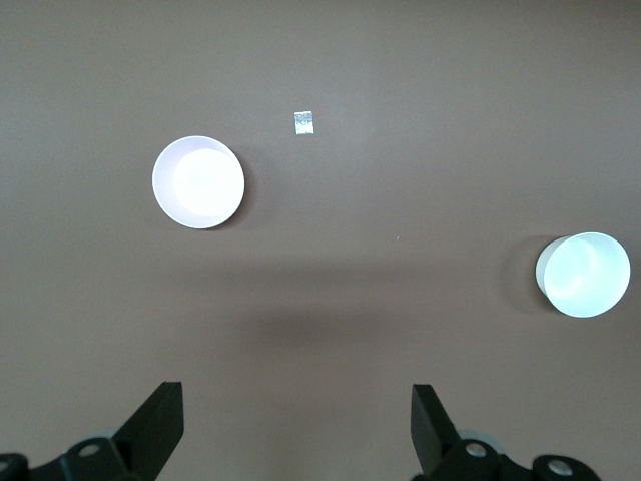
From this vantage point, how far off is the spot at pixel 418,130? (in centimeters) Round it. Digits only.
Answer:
54
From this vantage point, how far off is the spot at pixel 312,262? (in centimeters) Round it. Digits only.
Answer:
57
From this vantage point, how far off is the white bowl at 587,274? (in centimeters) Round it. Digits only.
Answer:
56
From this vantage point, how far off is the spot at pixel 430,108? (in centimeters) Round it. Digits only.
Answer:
53
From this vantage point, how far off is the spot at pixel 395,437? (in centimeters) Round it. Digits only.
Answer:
61
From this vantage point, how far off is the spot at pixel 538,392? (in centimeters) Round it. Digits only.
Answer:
60
